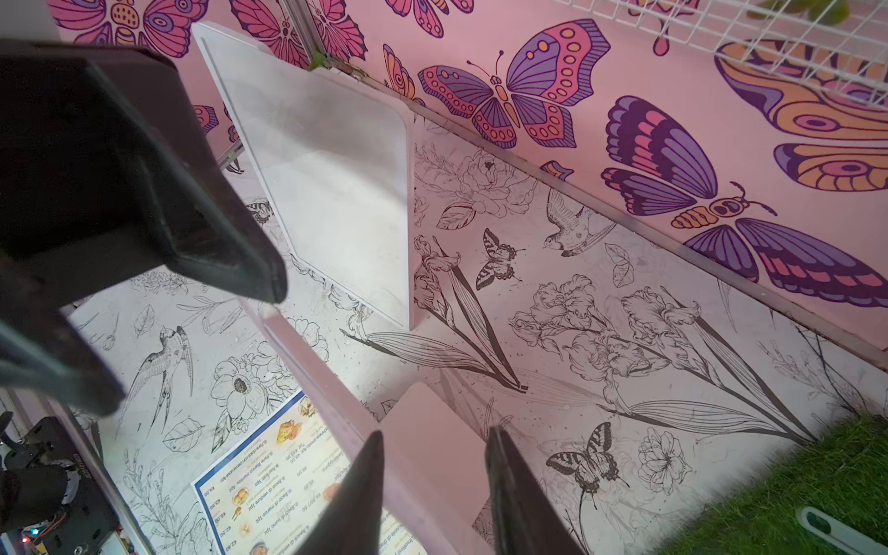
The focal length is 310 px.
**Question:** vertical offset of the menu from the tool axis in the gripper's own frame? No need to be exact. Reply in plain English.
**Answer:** 33 centimeters down in the wrist view.

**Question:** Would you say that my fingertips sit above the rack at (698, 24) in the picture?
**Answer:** No.

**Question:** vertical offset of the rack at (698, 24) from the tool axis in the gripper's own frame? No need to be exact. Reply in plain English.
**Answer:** 15 centimeters up in the wrist view.

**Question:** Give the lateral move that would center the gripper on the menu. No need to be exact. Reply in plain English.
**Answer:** Roughly 22 centimeters to the left.

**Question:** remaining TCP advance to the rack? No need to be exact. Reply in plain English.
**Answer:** Close to 30 centimeters.

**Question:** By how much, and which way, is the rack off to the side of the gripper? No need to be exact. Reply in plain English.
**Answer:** Roughly 24 centimeters to the right.

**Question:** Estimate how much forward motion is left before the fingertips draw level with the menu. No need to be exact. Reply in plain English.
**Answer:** Estimated 18 centimeters.

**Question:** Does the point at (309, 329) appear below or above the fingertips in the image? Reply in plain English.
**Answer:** The point at (309, 329) appears above the fingertips in the image.

